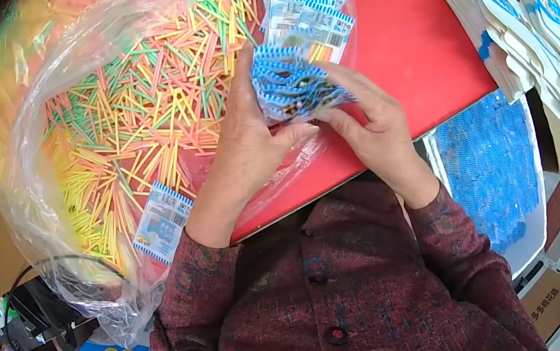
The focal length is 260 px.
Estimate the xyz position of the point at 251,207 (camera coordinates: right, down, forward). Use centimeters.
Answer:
(-3.5, 3.8, 30.6)

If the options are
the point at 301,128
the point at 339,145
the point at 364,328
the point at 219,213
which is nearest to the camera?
the point at 364,328

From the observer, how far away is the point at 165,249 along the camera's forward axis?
318mm

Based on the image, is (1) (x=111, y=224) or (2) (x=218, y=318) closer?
(2) (x=218, y=318)

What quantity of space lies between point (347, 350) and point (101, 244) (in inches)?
13.95

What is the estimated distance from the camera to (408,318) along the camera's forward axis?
0.599 feet

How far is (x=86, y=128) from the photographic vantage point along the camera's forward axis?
11.38 inches

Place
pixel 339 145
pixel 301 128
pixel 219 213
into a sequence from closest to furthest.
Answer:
1. pixel 219 213
2. pixel 301 128
3. pixel 339 145

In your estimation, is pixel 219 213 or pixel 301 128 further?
pixel 301 128

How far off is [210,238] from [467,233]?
1.003 feet

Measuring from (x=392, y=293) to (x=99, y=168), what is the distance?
0.401 meters

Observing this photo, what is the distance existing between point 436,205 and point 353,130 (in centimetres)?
12.5

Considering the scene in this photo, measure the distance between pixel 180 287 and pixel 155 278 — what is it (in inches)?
4.16

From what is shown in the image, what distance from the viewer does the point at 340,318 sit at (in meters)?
0.201

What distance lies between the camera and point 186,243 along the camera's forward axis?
24.9 centimetres

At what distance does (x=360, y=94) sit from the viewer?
21.0 cm

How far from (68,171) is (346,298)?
0.407 metres

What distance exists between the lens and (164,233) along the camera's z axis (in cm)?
31.5

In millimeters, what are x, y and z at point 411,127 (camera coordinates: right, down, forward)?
(171, -65, 300)

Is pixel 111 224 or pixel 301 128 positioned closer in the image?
pixel 301 128

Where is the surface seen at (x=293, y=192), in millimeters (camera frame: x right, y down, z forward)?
(16, 20, 307)

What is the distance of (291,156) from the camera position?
1.019 ft

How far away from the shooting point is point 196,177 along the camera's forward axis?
306 millimetres
